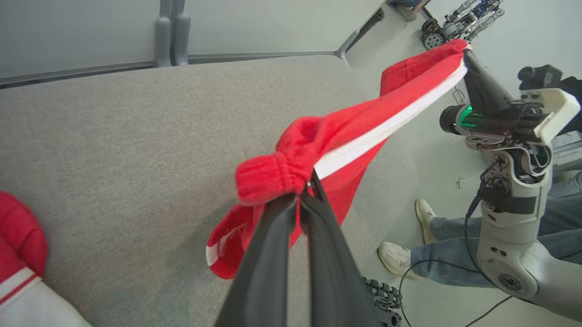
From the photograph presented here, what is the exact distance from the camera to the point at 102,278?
0.713 ft

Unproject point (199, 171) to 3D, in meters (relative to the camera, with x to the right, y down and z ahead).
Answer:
(-0.127, 0.022, 0.310)

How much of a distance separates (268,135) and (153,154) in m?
0.18

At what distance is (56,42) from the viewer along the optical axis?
1.488ft

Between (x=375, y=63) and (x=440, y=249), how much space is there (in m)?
1.58

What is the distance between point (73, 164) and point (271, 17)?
2.450 feet

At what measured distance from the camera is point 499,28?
2.54 m

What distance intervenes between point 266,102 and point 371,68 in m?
1.68

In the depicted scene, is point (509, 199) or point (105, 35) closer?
point (509, 199)

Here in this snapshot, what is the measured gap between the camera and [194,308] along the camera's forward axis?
25.1 cm

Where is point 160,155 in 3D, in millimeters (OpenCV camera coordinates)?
(-172, -2, 293)

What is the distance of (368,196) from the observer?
0.49 meters

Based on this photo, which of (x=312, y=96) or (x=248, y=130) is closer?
(x=248, y=130)

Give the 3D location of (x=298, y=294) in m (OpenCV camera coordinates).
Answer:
(0.012, 0.202, 0.320)

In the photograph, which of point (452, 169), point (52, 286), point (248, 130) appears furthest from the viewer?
point (452, 169)

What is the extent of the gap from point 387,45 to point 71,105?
2.48 meters

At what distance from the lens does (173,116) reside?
32.6 cm

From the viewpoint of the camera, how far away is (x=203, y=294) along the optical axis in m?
0.26

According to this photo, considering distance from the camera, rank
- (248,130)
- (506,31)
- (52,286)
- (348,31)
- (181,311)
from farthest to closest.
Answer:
(506,31) > (348,31) > (248,130) > (181,311) > (52,286)

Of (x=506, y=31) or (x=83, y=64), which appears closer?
(x=83, y=64)

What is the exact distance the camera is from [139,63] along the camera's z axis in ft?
2.04

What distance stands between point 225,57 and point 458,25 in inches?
116.48

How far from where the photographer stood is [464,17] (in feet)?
8.05
